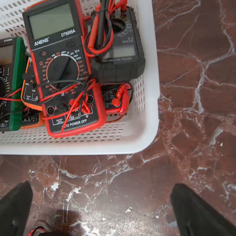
To face the red meter at pixel (x=63, y=62) head-on, the hand should translate 5.4cm left and 4.3cm up.
The white basket at pixel (x=53, y=148) sits 13.9cm from the gripper's fingertips.
Along where the gripper points, the separation between its tips and the red meter at pixel (x=63, y=62) is 14.8cm.
